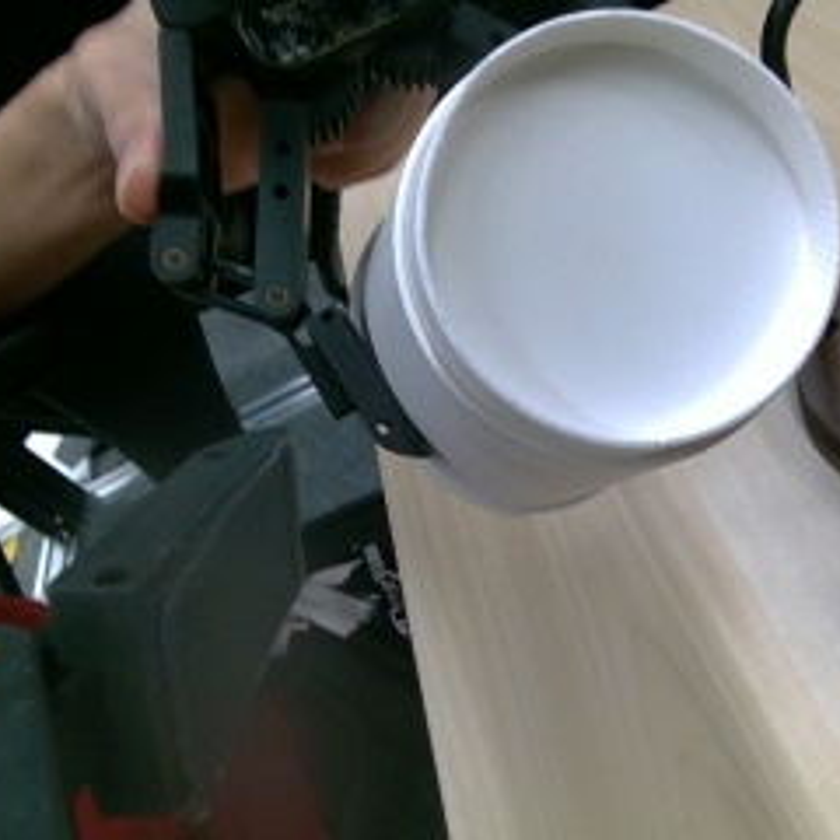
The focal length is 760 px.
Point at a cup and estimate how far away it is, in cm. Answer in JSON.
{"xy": [600, 271], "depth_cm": 10.5}
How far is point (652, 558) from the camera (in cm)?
24.6
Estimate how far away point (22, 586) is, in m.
1.418
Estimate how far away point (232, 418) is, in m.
0.491
